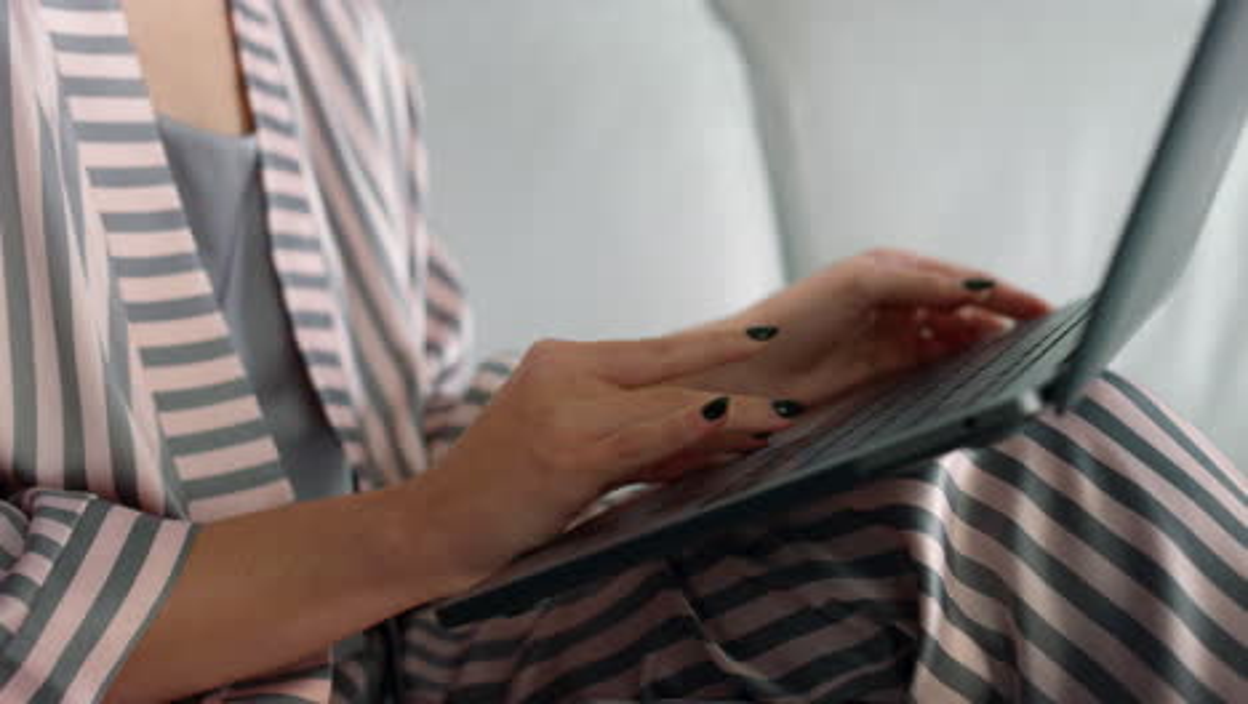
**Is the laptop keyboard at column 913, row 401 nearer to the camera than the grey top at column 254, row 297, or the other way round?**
The laptop keyboard is closer to the camera.

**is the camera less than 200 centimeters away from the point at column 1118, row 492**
Yep

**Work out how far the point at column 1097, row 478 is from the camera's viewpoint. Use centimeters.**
76.9 centimeters or so.

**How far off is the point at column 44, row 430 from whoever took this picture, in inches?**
It's 31.7 inches away.

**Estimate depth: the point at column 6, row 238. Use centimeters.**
It's roughly 80.1 centimeters from the lens.

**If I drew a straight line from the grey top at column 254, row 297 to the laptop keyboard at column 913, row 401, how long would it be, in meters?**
They're about 0.333 meters apart.

